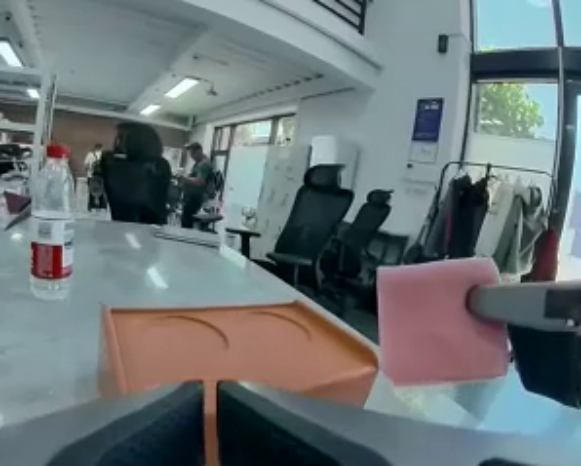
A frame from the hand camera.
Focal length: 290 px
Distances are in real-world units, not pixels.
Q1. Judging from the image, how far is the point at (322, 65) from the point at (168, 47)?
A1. Estimated: 195.2 centimeters.

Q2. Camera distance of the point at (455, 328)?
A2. The depth is 23.5 centimeters.

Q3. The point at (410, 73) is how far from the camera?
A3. Around 305.8 centimeters.

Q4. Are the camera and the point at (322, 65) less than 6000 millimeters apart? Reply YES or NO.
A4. YES

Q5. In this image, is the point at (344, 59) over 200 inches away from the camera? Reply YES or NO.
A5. NO

